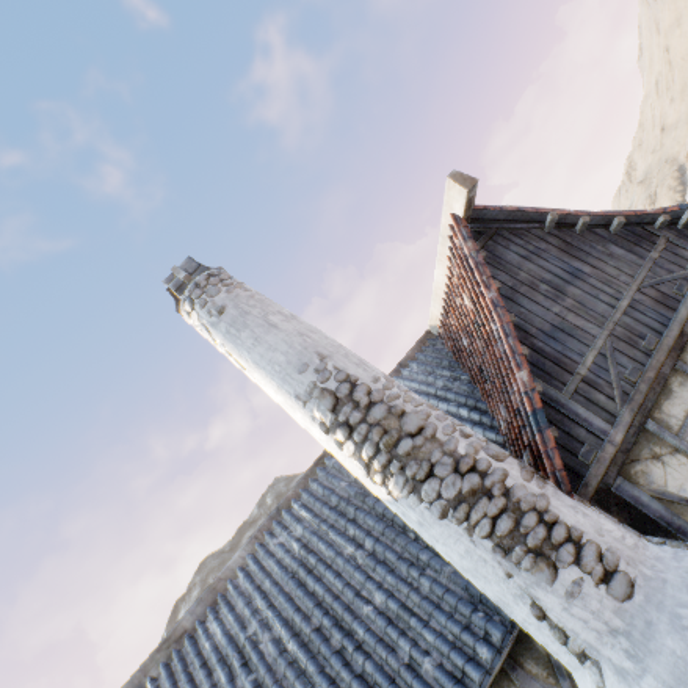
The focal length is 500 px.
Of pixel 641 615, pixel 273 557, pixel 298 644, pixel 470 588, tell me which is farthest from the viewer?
pixel 273 557

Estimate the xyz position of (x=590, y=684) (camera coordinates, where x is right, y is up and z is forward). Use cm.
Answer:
(193, -263, 399)

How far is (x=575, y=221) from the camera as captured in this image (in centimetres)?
603

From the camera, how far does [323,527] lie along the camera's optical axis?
688cm

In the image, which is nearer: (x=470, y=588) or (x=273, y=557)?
(x=470, y=588)

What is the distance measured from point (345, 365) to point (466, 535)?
189 centimetres

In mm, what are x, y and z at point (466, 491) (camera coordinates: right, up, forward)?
(1063, -1245, 4343)

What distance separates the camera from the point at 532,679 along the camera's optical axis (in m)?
4.71

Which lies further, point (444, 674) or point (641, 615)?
point (444, 674)

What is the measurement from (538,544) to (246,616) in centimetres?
411

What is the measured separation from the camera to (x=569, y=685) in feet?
15.3

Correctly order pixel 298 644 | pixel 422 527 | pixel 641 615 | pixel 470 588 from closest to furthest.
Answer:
1. pixel 641 615
2. pixel 422 527
3. pixel 470 588
4. pixel 298 644

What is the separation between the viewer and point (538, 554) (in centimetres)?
405

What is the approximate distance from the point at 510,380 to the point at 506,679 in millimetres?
2756

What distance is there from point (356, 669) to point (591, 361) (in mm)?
3928

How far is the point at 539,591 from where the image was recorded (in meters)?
4.02

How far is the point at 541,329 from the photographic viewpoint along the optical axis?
216 inches

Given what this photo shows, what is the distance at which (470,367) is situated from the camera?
710 cm

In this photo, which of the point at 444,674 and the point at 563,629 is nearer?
the point at 563,629

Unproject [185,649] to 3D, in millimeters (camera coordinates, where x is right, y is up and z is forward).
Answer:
(-1935, -3784, 6889)

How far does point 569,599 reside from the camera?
393 cm

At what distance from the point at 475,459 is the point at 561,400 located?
130 cm

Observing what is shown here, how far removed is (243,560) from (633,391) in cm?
552
